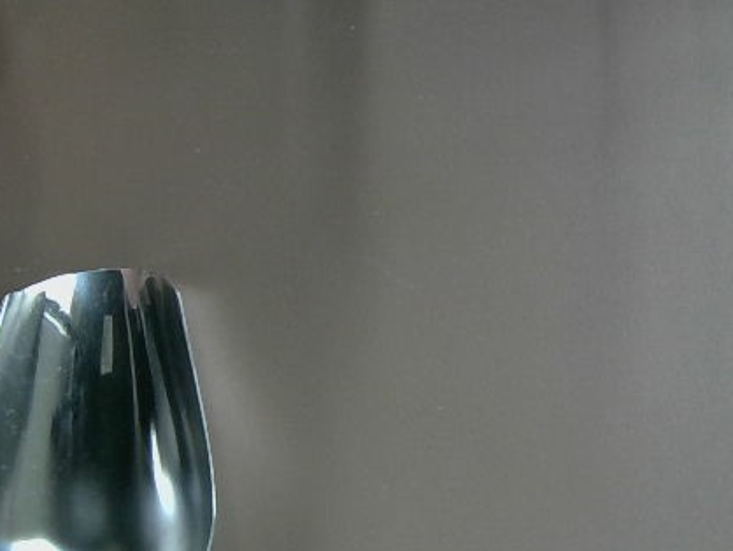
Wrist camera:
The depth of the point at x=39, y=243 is 13.7 inches.
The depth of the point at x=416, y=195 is 13.3 inches.
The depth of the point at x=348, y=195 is 13.4 inches.
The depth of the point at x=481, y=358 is 13.1 inches.
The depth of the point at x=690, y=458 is 12.7 inches.
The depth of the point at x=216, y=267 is 13.5 inches.
